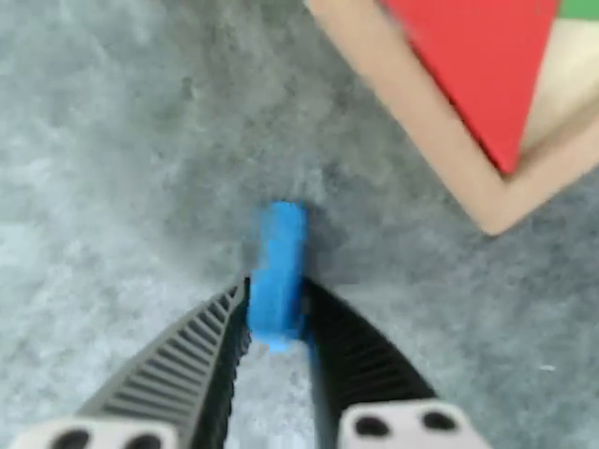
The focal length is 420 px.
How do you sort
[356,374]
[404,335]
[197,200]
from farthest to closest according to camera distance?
1. [404,335]
2. [197,200]
3. [356,374]

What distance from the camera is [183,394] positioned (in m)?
0.082

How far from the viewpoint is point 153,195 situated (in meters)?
0.112

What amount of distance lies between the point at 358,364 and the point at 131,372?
4.7 centimetres

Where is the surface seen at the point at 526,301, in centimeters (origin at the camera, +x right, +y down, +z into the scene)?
(7.3, 2.5, 13.1)

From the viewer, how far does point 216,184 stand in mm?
112

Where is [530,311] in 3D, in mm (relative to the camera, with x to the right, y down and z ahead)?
(75, 28, 133)

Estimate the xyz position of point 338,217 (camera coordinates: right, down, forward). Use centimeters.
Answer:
(1.4, -0.1, 11.6)

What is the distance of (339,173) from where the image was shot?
111 mm

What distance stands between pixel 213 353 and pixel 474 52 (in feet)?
0.279

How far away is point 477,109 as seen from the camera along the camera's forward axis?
0.096 metres

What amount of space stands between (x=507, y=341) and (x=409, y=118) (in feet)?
0.286

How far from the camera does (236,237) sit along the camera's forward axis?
11.9 cm

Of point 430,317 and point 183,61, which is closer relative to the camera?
point 183,61

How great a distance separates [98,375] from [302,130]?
102mm

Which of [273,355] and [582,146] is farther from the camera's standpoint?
[273,355]

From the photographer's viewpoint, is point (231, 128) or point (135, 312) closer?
point (231, 128)

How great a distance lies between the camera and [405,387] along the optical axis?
84 mm

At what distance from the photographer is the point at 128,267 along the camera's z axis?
12.1cm

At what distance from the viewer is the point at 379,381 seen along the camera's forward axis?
8.6 cm

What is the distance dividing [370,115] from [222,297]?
5.8 cm

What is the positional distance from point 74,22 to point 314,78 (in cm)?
5.4

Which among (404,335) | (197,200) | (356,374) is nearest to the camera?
(356,374)
